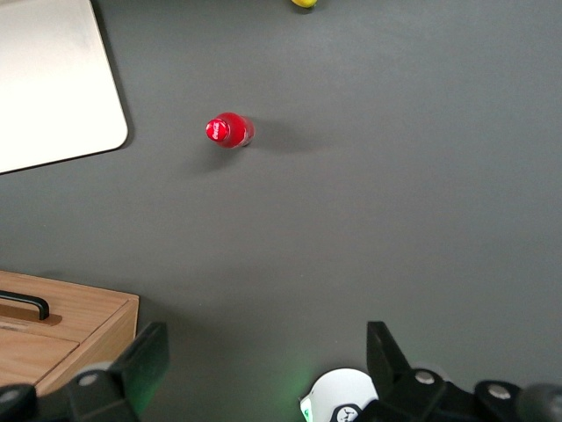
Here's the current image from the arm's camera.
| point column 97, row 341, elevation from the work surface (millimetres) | 136 |
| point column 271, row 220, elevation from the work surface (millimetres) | 0 |
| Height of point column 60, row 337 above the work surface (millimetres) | 151 |
